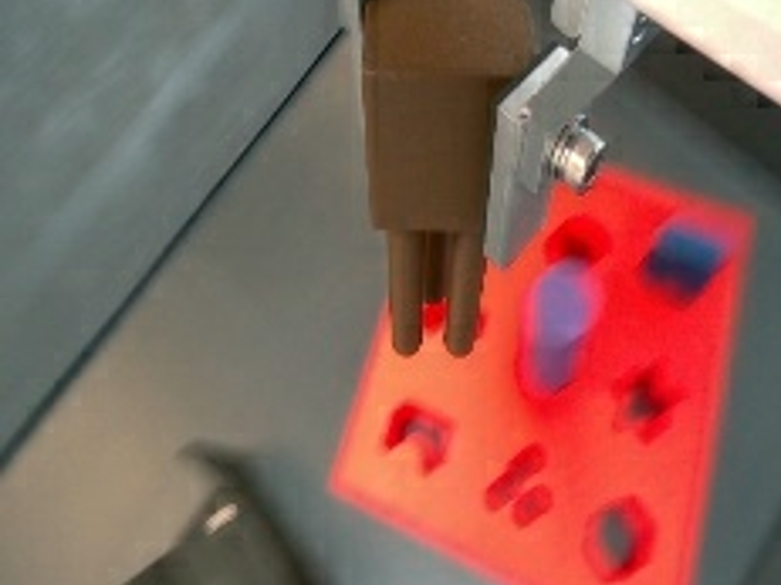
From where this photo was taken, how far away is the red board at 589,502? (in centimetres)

approximately 34.1 centimetres

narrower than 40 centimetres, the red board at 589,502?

yep

